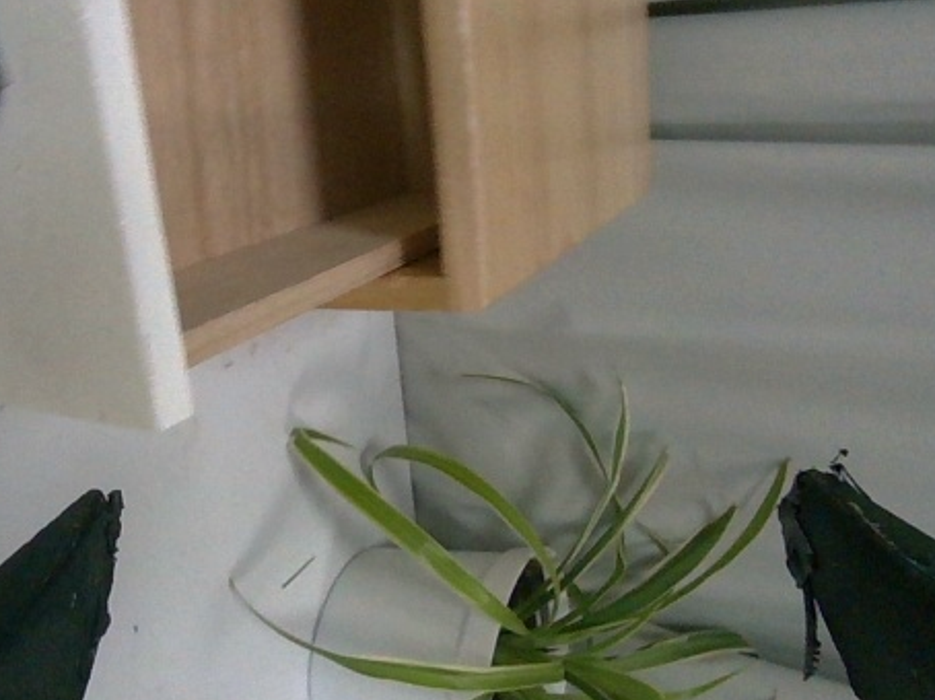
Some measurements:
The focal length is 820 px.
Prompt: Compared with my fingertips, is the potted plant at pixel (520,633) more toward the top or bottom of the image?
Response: The potted plant at pixel (520,633) is nearer the bottom of the image than the fingertips.

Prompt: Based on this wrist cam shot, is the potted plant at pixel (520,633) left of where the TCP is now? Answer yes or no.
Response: no

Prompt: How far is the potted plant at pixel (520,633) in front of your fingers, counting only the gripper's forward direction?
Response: About 25.2 centimeters, forward only.

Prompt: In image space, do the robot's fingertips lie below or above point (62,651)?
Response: In the photo, the robot's fingertips are above point (62,651).

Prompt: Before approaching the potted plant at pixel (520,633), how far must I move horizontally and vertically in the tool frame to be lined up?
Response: Go 9.1 centimeters right and 34.0 centimeters down.

